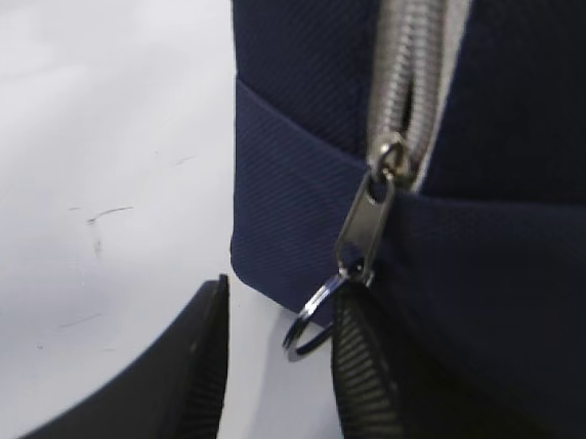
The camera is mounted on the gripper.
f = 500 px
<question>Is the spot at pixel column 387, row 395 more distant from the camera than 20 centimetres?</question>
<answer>No.</answer>
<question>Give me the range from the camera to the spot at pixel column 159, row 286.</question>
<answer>20.4 centimetres.</answer>
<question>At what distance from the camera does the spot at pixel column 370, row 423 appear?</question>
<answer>8.4 centimetres.</answer>
